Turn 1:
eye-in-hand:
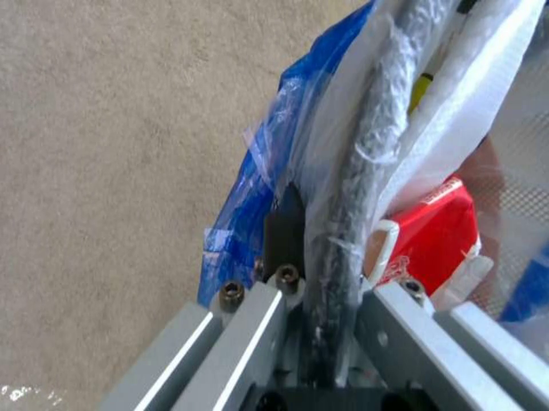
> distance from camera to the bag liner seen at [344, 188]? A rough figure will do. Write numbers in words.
Three inches.
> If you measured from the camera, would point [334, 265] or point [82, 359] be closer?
Point [334, 265].
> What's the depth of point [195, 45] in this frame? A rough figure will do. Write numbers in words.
Eighteen inches.
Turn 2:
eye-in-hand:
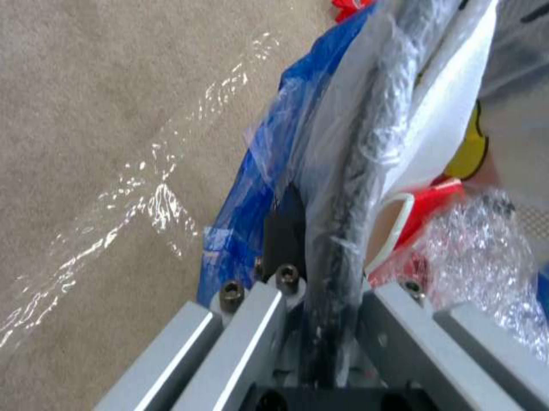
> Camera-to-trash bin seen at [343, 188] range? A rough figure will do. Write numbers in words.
Three inches.
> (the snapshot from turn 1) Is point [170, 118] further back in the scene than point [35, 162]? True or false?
True.
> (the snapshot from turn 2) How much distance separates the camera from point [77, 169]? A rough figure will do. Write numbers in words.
Thirteen inches.
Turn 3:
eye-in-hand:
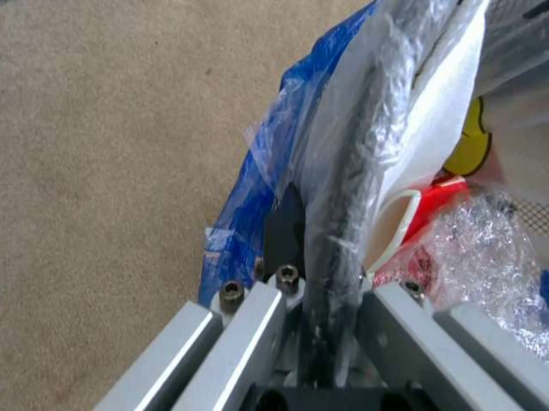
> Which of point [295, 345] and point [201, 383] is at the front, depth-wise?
Point [201, 383].
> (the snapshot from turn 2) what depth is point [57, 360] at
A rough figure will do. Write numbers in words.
Twelve inches.
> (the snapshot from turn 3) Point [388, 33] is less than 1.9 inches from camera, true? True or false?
False.
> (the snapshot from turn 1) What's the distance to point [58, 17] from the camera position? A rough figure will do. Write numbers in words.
Fifteen inches.
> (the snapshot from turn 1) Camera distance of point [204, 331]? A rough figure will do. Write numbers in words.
Three inches.
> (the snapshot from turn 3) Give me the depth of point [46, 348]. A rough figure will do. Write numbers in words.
Eleven inches.
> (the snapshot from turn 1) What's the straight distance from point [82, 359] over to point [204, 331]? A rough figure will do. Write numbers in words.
Fourteen inches.
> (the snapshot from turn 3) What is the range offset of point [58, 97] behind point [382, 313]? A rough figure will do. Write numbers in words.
Ten inches.
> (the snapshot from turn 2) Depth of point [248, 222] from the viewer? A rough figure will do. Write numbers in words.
Six inches.
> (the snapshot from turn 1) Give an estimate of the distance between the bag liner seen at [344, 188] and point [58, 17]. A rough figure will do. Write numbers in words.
Eighteen inches.
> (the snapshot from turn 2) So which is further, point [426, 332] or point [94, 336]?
Point [94, 336].
